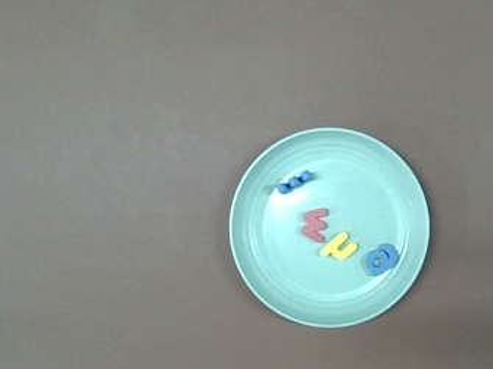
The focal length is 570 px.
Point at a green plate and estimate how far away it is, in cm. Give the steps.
Position in the image: (290, 284)
Edges: (228, 227), (428, 227)
Size in pixels = 428 - 228 = 200 px
True size ≈ 20.0 cm
Distance = focal length * true size / size in pixels = 570 * 20.0 / 200 = 57.0 cm
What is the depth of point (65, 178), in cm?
60.2
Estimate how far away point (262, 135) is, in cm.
59.1
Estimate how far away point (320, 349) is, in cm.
60.4
